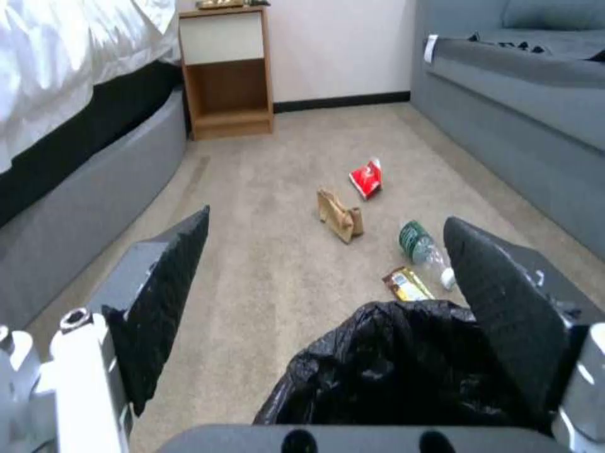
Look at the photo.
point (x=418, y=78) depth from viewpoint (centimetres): 166.1
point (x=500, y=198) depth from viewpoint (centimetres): 95.6
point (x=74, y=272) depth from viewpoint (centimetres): 76.3
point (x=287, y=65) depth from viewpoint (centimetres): 174.4
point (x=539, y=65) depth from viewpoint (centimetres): 83.0
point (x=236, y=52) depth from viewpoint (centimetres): 140.0
